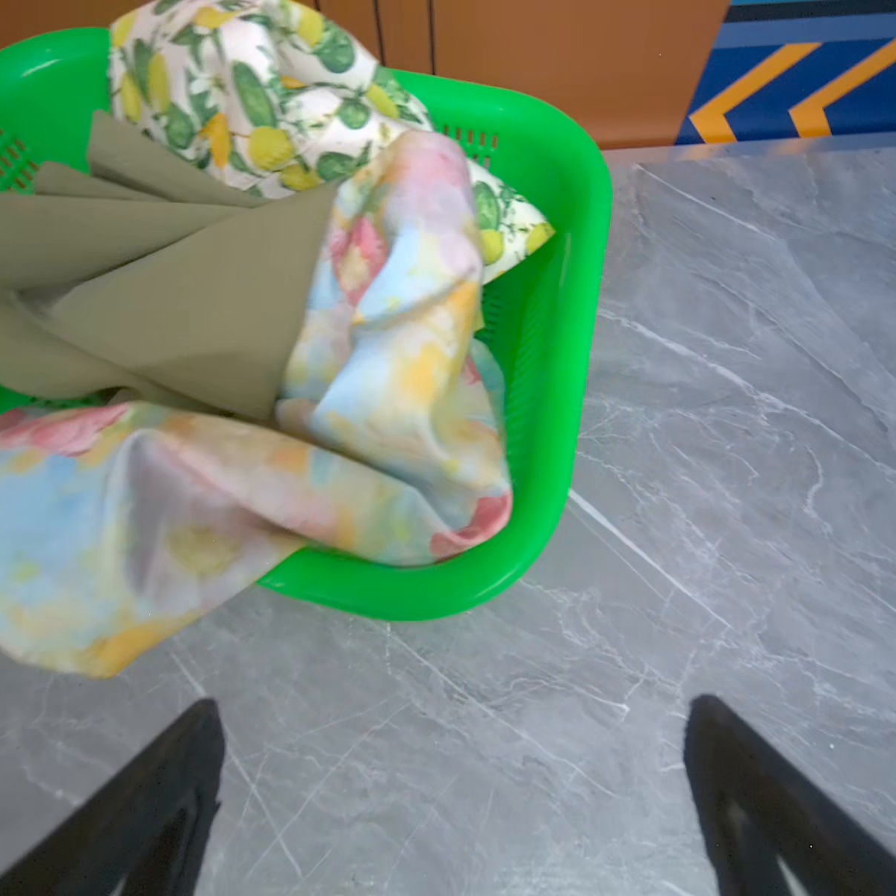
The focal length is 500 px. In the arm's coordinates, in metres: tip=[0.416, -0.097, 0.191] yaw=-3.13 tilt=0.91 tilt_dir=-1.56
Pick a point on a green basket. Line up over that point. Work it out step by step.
Green basket: pixel (566, 202)
Where the gripper would land: (454, 707)
Error right in the picture ≈ 0.059 m
Error up in the picture ≈ 0.223 m
Picture right, in the arm's axes = (cos(yaw), sin(yaw)) = (cos(-3.13), sin(-3.13)) = (-1.000, -0.012)
Picture up, in the arm's axes = (-sin(yaw), cos(yaw)) = (0.012, -1.000)
Move = error right · picture right + error up · picture up = 0.059 · (-1.000, -0.012) + 0.223 · (0.012, -1.000) = (-0.056, -0.224) m
New position = tip + move = (0.416, -0.097) + (-0.056, -0.224) = (0.360, -0.321) m
Length of the move = √((-0.056)² + (-0.224)²) = 0.231 m
Already lined up (within 0.02 m)? 0.231 ≥ 0.02, so no
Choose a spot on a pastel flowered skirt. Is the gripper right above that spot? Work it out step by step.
Pastel flowered skirt: pixel (131, 527)
Where the gripper would land: (454, 707)
Error right in the picture ≈ -0.101 m
Error up in the picture ≈ 0.050 m
Picture right, in the arm's axes = (cos(yaw), sin(yaw)) = (cos(-3.13), sin(-3.13)) = (-1.000, -0.012)
Picture up, in the arm's axes = (-sin(yaw), cos(yaw)) = (0.012, -1.000)
Move = error right · picture right + error up · picture up = -0.101 · (-1.000, -0.012) + 0.050 · (0.012, -1.000) = (0.102, -0.049) m
New position = tip + move = (0.416, -0.097) + (0.102, -0.049) = (0.518, -0.146) m
Length of the move = √(0.102² + (-0.049)²) = 0.113 m
Lined up (within 0.02 m)? 0.113 ≥ 0.02, so no
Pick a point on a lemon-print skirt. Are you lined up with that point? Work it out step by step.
Lemon-print skirt: pixel (263, 94)
Where the gripper would land: (454, 707)
Error right in the picture ≈ -0.079 m
Error up in the picture ≈ 0.218 m
Picture right, in the arm's axes = (cos(yaw), sin(yaw)) = (cos(-3.13), sin(-3.13)) = (-1.000, -0.012)
Picture up, in the arm's axes = (-sin(yaw), cos(yaw)) = (0.012, -1.000)
Move = error right · picture right + error up · picture up = -0.079 · (-1.000, -0.012) + 0.218 · (0.012, -1.000) = (0.082, -0.217) m
New position = tip + move = (0.416, -0.097) + (0.082, -0.217) = (0.498, -0.314) m
Length of the move = √(0.082² + (-0.217)²) = 0.232 m
Lined up (within 0.02 m)? 0.232 ≥ 0.02, so no
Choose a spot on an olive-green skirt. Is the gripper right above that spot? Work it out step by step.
Olive-green skirt: pixel (163, 296)
Where the gripper would land: (454, 707)
Error right in the picture ≈ -0.135 m
Error up in the picture ≈ 0.163 m
Picture right, in the arm's axes = (cos(yaw), sin(yaw)) = (cos(-3.13), sin(-3.13)) = (-1.000, -0.012)
Picture up, in the arm's axes = (-sin(yaw), cos(yaw)) = (0.012, -1.000)
Move = error right · picture right + error up · picture up = -0.135 · (-1.000, -0.012) + 0.163 · (0.012, -1.000) = (0.137, -0.161) m
New position = tip + move = (0.416, -0.097) + (0.137, -0.161) = (0.553, -0.258) m
Length of the move = √(0.137² + (-0.161)²) = 0.211 m
Lined up (within 0.02 m)? 0.211 ≥ 0.02, so no
